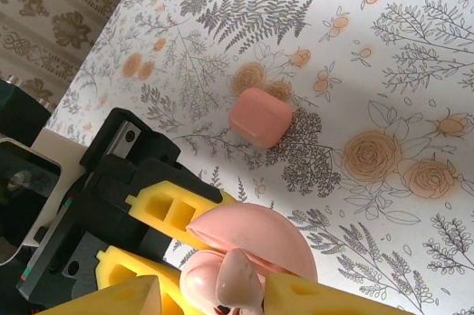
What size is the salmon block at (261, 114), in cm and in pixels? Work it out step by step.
Real size ~ 4.4 cm
Edge pixels: (248, 140), (272, 96)
Size in pixels = sqrt((272 - 248)**2 + (140 - 96)**2) = 50 px
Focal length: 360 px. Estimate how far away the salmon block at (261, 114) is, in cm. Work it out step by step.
Depth = focal length * real size / size in pixels = 360 * 4.4 / 50 = 31.7 cm
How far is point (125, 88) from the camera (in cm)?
49.5
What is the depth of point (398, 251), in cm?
22.7
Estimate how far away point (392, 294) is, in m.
0.22
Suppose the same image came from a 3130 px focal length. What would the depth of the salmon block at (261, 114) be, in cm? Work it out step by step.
Depth = focal length * real size / size in pixels = 3130 * 4.4 / 50 = 275.4 cm
